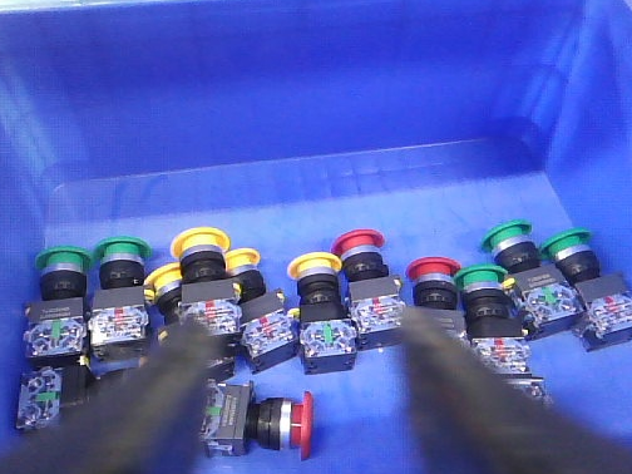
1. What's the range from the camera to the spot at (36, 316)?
About 0.386 m
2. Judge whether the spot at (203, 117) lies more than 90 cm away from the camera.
No
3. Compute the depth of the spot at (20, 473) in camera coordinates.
About 0.064 m
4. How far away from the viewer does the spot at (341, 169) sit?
About 0.505 m
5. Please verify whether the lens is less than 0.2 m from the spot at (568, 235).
No
